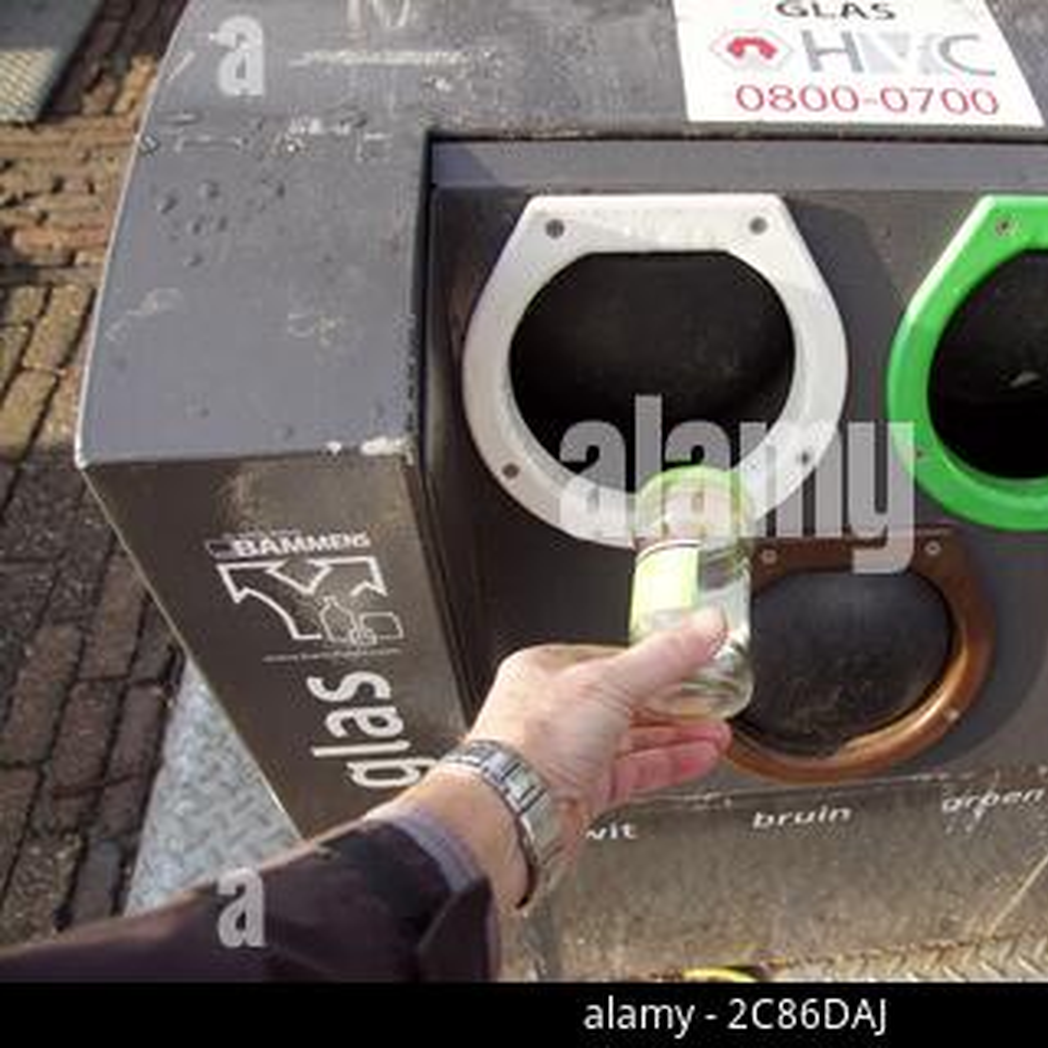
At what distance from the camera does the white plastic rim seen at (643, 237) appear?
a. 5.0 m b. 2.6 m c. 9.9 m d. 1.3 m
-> d
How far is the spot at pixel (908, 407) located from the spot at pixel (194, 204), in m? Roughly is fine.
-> 0.5 m.
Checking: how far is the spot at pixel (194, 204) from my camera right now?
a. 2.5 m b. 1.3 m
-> b
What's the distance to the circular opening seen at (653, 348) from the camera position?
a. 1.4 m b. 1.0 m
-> a
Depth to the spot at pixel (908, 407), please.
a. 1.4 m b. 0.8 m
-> a
